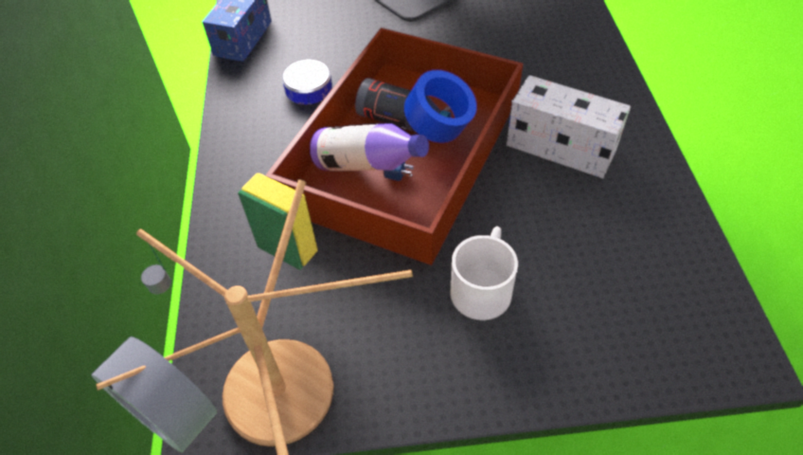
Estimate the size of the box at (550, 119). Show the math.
Actual size: about 16.3 cm
Edges: (512, 107), (617, 142)
Size in the image = sqrt((617 - 512)^2 + (142 - 107)^2) = 111 px
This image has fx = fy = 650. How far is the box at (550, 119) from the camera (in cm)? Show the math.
Depth = focal length * actual size / size in the image = 650 * 16.3 / 111 = 95.5 cm
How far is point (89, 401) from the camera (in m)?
1.14
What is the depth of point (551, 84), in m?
0.99
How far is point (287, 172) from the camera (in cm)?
97.1
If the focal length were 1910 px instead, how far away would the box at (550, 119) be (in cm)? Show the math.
Depth = focal length * actual size / size in the image = 1910 * 16.3 / 111 = 280.5 cm
